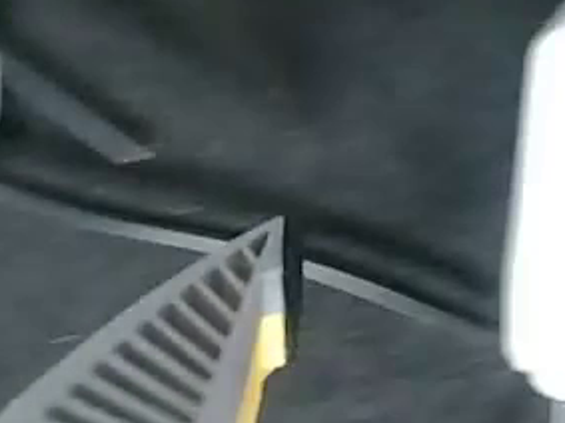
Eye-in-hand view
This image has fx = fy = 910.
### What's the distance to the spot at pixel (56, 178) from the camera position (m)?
0.151 m from the camera.

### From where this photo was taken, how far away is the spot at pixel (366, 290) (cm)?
Close to 15.5 cm.

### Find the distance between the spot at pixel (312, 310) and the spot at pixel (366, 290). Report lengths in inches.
I get 0.4 in.

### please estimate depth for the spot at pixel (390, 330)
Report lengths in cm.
Estimated at 15.9 cm.

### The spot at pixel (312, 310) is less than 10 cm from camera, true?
No

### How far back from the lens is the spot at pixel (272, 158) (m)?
Close to 0.145 m.

